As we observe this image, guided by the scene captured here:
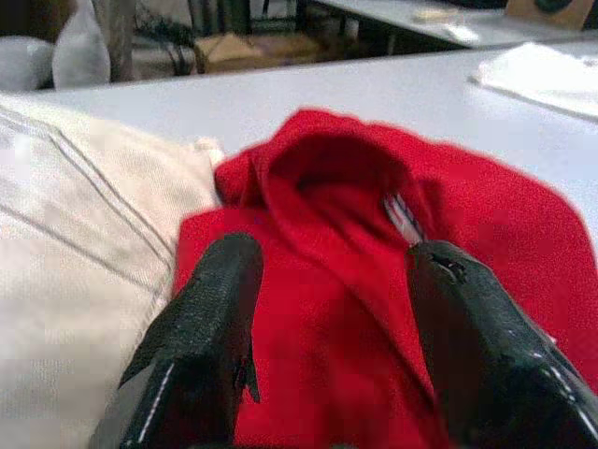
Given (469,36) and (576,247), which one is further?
(469,36)

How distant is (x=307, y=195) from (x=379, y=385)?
0.340 feet

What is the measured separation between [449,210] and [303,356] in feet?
0.275

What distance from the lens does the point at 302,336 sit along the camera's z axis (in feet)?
0.452

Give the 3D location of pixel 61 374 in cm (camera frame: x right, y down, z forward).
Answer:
(-7.9, 4.8, 12.2)

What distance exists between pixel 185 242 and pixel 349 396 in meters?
0.095

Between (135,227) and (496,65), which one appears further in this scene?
(496,65)

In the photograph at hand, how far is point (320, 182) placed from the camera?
0.197 metres

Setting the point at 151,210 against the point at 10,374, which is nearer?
the point at 10,374

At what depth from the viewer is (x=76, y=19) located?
919 millimetres

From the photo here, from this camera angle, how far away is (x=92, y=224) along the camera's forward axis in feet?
0.502

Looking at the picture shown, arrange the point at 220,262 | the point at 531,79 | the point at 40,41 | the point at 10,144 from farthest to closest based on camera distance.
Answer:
the point at 40,41, the point at 531,79, the point at 10,144, the point at 220,262

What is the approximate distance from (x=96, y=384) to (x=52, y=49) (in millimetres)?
1075

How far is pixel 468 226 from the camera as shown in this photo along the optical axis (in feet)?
0.495

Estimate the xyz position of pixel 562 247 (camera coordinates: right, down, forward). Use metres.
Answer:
(0.101, 0.009, 0.145)

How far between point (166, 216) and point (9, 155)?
0.065 meters

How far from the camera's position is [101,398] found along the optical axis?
0.125 meters

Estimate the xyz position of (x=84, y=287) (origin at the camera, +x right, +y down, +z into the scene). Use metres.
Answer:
(-0.081, 0.023, 0.139)

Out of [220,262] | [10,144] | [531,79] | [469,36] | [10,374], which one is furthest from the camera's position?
[469,36]

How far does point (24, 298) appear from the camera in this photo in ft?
0.411

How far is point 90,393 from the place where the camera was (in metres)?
0.124

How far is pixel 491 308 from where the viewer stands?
2.54 inches
